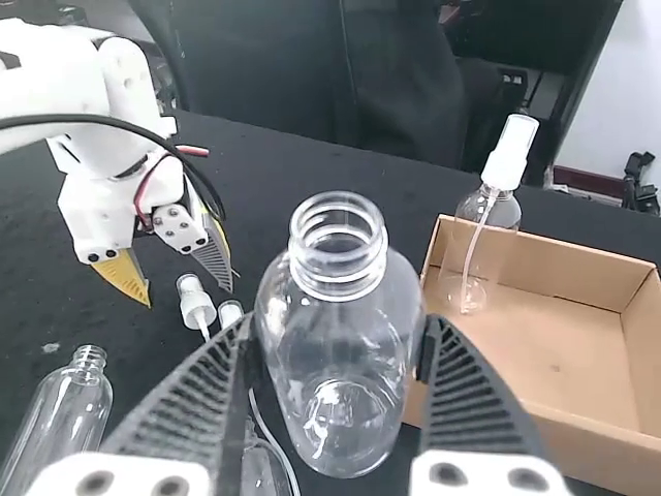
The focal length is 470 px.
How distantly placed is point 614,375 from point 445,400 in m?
0.28

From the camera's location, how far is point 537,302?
0.35m

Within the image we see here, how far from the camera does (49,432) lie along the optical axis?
24.6 cm

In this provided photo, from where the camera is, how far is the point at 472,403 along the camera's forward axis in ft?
0.31

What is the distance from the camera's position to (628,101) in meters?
1.48

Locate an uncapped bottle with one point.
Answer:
(336, 269)

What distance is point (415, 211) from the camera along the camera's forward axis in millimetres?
416

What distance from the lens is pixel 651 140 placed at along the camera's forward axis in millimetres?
1399

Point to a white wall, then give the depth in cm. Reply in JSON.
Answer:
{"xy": [620, 84], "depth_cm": 149.9}

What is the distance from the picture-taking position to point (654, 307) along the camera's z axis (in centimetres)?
29.7

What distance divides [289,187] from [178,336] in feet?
0.58

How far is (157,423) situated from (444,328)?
70mm

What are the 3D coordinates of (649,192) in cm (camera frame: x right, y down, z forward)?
(87.4, -13.5, 126.5)

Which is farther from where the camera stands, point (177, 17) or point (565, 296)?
point (177, 17)

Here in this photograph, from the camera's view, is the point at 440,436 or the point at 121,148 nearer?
the point at 440,436

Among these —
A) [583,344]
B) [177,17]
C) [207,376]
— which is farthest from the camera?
[177,17]

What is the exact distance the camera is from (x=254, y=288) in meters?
0.35

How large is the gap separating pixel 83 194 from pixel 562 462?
0.30 metres

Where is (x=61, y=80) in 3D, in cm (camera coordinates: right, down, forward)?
(-10.7, -6.6, 19.1)
